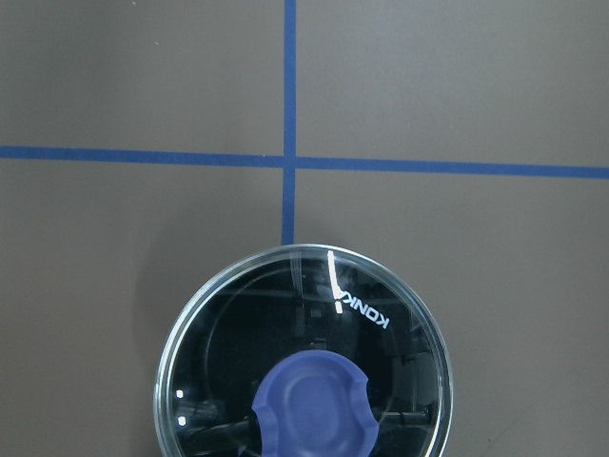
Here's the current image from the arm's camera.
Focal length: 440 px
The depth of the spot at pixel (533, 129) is 37.8 cm.
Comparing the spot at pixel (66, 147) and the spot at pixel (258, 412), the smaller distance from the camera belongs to the spot at pixel (258, 412).
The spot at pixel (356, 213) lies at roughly 36.2 cm from the camera.
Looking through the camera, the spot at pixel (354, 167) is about 36.5 cm away.
